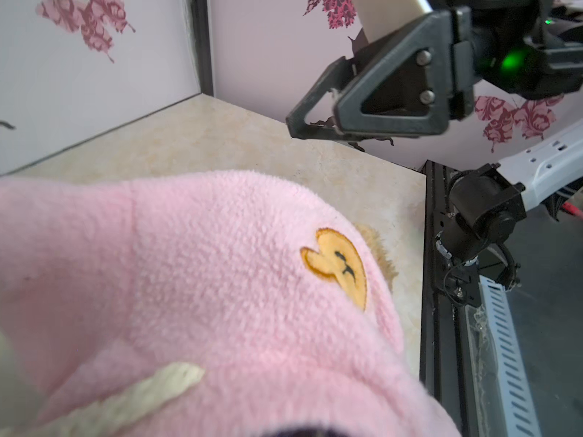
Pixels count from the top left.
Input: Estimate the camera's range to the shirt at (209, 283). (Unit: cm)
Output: Maybe 6.2 cm.
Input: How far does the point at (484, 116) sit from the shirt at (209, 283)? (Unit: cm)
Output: I'd say 73.5 cm.
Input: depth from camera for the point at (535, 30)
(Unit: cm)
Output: 18.5 cm or so.
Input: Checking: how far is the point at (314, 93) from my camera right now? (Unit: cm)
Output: Roughly 18.4 cm.
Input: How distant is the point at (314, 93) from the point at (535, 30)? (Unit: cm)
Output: 18.6 cm
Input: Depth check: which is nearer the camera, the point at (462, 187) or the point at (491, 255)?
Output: The point at (462, 187) is closer to the camera.
